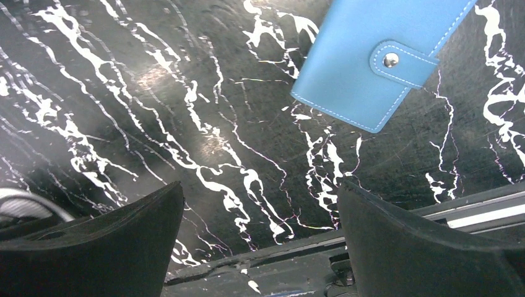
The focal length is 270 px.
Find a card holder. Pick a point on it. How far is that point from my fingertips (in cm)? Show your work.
Where the fingertips would meet: pixel (259, 185), depth ≈ 14.9 cm
Card holder: pixel (381, 37), depth ≈ 16.9 cm
Forward = object depth - fingertip depth = 16.9 - 14.9 = 2.0 cm
Right of the fingertips ≈ 7.7 cm
Down from the fingertips ≈ -9.1 cm
Distance = √(forward² + right² + down²) = √(2.0² + 7.7² + (-9.1)²) = 12.1 cm
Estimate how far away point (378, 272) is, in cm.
9.6
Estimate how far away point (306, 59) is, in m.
0.19
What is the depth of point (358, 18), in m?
0.17
